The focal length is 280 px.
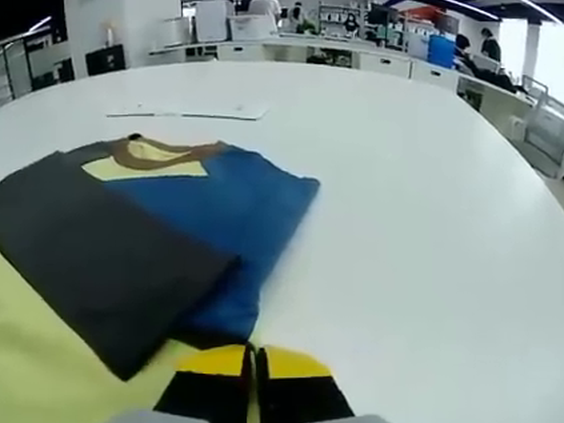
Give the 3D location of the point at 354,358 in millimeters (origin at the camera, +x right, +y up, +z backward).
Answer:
(35, -68, -117)

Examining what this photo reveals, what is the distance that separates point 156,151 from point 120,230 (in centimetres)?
13.2

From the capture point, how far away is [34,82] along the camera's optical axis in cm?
361.5

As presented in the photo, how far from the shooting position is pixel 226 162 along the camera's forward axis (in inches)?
10.03

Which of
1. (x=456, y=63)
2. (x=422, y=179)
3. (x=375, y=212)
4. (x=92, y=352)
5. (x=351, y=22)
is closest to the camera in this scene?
(x=92, y=352)

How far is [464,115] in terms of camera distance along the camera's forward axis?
19.42 inches

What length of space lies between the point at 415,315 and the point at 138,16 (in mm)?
3015

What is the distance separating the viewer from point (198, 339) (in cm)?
12.0

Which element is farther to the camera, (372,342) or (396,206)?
(396,206)

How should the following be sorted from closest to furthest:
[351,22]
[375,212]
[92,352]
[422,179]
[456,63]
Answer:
[92,352] < [375,212] < [422,179] < [456,63] < [351,22]

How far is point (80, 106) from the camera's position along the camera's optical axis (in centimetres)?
51.9

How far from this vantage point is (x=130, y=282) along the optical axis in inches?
5.46

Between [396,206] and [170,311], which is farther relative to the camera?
[396,206]

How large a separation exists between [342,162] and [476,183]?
160 mm

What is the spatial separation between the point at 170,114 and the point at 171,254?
318 mm

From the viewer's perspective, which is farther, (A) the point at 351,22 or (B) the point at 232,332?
(A) the point at 351,22

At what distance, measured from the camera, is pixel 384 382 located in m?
0.106

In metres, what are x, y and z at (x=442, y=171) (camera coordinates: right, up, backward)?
(0.177, 0.043, -0.272)

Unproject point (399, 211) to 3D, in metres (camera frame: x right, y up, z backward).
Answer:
(0.094, 0.000, -0.211)

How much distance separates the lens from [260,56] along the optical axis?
78.76 inches

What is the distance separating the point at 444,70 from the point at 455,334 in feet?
7.642

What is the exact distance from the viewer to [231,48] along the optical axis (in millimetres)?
1984

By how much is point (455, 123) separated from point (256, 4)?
4.257 metres
